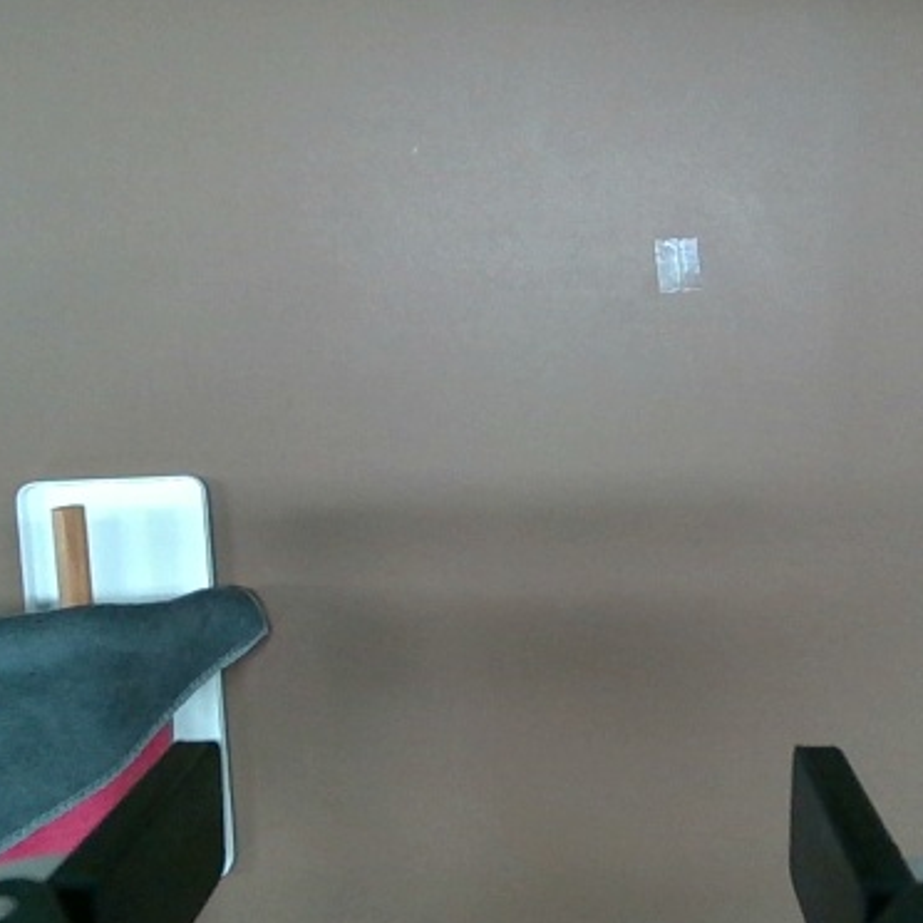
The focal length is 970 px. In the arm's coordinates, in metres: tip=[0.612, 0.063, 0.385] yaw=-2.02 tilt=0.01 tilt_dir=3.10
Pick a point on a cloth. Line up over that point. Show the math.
Cloth: at (38, 705)
Spot straight below the gripper: (553, 439)
Gap right in the image ~ -0.237 m
Gap up in the image ~ -0.101 m
Image right, in the arm's axes = (cos(yaw), sin(yaw)) = (cos(-2.02), sin(-2.02)) = (-0.434, -0.901)
Image up, in the arm's axes = (-sin(yaw), cos(yaw)) = (0.901, -0.434)
Move = gap right * image right + gap up * image up = -0.237 * (-0.434, -0.901) + (-0.101) * (0.901, -0.434) = (0.012, 0.257) m
Target = tip + move = (0.612, 0.063) + (0.012, 0.257) = (0.624, 0.320) m
Length of the move = sqrt(0.012**2 + 0.257**2) = 0.257 m
Lined up to begin with (within 0.02 m)? 0.257 >= 0.02, so no
